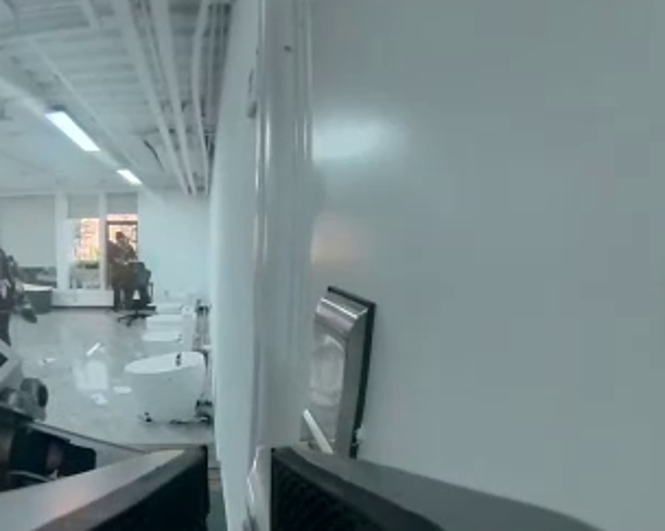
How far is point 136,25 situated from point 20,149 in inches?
124.61

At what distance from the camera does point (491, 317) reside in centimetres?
11.7

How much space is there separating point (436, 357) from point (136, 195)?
4.36 m

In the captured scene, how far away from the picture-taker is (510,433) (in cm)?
10.2

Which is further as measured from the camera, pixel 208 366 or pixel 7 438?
pixel 208 366

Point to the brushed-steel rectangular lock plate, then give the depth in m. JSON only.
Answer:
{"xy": [340, 368], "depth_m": 0.209}

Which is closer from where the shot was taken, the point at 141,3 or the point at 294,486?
the point at 294,486

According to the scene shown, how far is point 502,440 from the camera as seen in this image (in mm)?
104

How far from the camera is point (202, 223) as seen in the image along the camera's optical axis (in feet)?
13.24

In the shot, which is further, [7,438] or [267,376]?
[267,376]

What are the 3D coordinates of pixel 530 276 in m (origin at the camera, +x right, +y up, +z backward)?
(0.062, -0.003, -0.103)

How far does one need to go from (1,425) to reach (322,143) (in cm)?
30.1

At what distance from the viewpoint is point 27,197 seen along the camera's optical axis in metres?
2.96

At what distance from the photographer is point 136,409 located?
2.37 metres

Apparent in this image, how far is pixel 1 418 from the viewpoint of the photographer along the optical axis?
10.5cm

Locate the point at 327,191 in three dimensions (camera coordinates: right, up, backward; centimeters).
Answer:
(-0.3, 6.0, -26.9)

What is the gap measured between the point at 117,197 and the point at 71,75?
2.02 meters

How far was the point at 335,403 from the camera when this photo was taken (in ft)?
0.70
